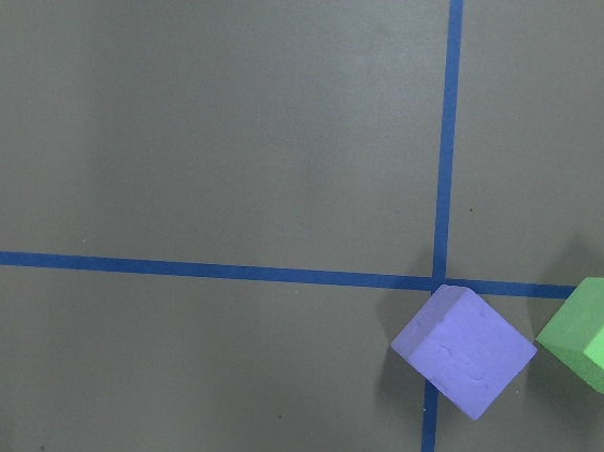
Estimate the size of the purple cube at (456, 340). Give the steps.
True size ≈ 7.4 cm
Edges: (421, 309), (505, 384)
Size in the image = √((505 - 421)² + (384 - 309)²) = 113 px
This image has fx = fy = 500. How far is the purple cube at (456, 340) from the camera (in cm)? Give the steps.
Distance = focal length × true size / size in the image = 500 × 7.4 / 113 = 32.7 cm
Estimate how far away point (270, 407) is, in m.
0.363
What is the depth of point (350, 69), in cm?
36.8
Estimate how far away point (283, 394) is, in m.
0.364
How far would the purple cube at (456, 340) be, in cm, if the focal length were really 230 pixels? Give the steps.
Distance = focal length × true size / size in the image = 230 × 7.4 / 113 = 15.1 cm
